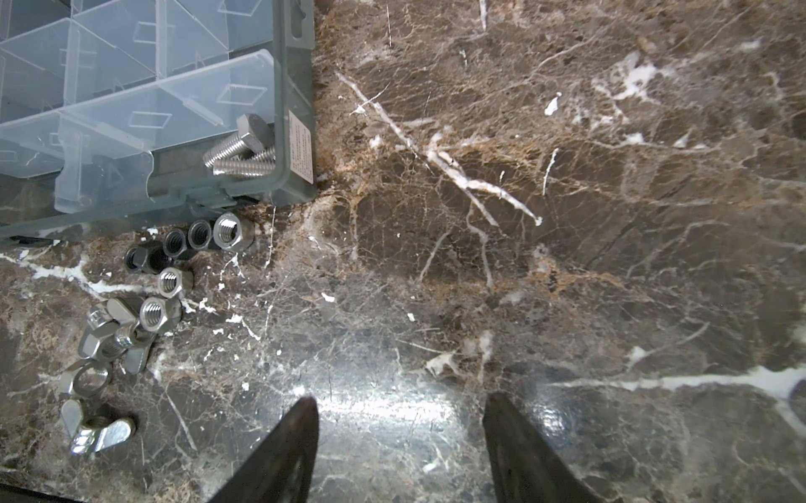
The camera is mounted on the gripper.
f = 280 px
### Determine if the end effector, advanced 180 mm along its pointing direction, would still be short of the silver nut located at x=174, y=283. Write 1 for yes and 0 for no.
0

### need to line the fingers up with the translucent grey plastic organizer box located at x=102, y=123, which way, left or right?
Left.

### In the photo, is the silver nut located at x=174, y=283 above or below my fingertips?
Above.

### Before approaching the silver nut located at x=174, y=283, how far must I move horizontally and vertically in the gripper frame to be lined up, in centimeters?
Left 17.1 cm; down 3.3 cm.

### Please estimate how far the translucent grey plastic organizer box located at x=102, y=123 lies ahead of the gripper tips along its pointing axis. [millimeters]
Approx. 147 mm.

